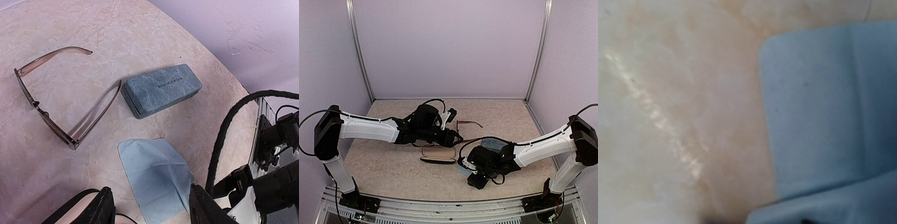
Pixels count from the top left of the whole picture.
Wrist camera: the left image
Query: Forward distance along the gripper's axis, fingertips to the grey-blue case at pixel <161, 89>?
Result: 203 mm
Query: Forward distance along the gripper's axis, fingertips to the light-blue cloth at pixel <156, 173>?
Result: 116 mm
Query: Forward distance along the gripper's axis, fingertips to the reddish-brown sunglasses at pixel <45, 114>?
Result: 102 mm
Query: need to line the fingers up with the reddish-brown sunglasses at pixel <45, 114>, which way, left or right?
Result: Left
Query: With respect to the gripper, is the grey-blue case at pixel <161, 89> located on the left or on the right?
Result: Right
